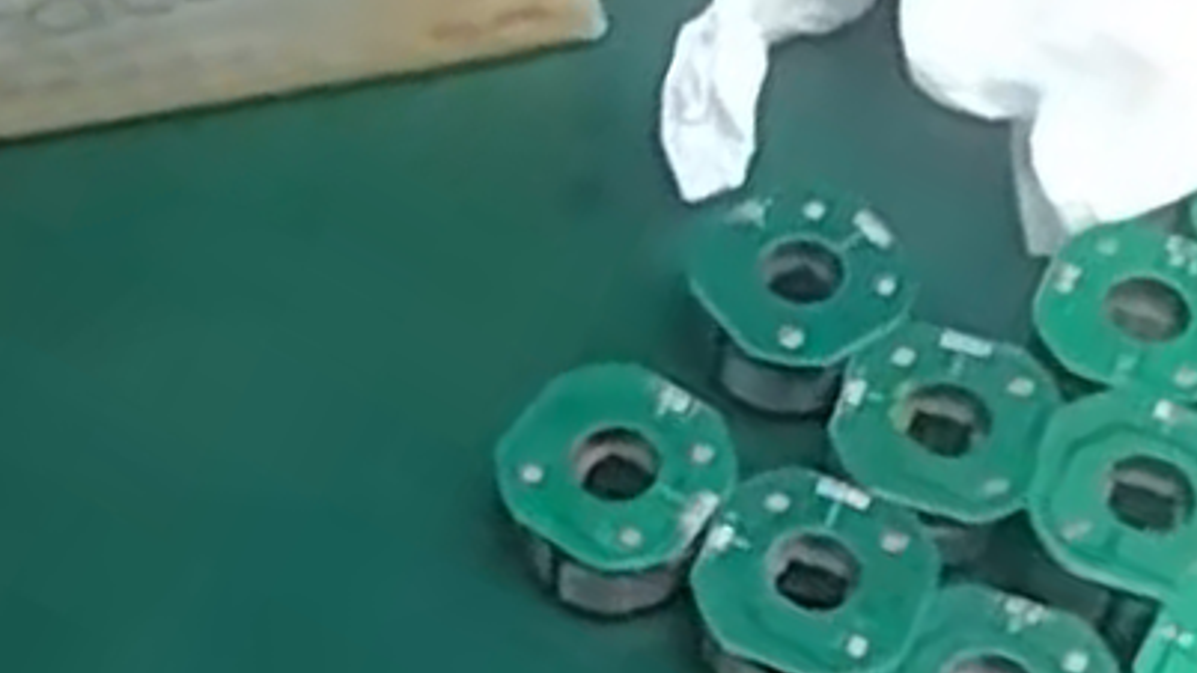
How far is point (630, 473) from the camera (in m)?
0.305
